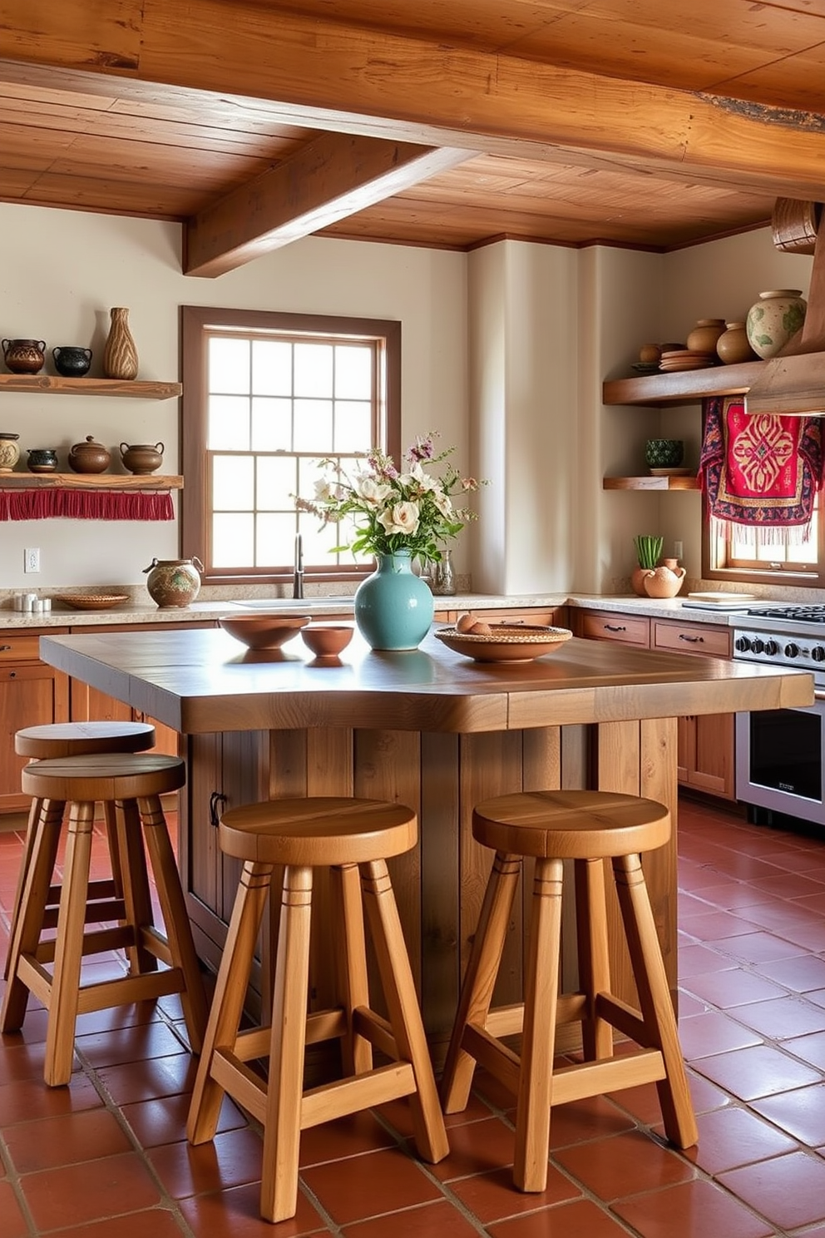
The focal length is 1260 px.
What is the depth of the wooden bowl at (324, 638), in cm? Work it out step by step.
Endpoints: (301, 633), (353, 633)
Real span ≈ 13.9 cm
Span in the image = 353 - 301 = 52 px
Depth = focal length · real span / span in the image = 1260 · 13.9 / 52 = 336.8 cm
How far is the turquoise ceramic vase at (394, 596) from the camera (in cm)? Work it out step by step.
Endpoints: (393, 554), (393, 651)
Real span ≈ 27.3 cm
Span in the image = 651 - 554 = 97 px
Depth = focal length · real span / span in the image = 1260 · 27.3 / 97 = 354.6 cm
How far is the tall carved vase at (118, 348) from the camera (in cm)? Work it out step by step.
Endpoints: (120, 307), (120, 380)
Real span ≈ 35.3 cm
Span in the image = 380 - 307 = 73 px
Depth = focal length · real span / span in the image = 1260 · 35.3 / 73 = 609.3 cm
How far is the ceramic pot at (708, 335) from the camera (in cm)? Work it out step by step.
Endpoints: (687, 336), (720, 335)
Real span ≈ 16.7 cm
Span in the image = √((720 - 687)² + (336 - 335)²) = 33 px
Depth = focal length · real span / span in the image = 1260 · 16.7 / 33 = 637.6 cm
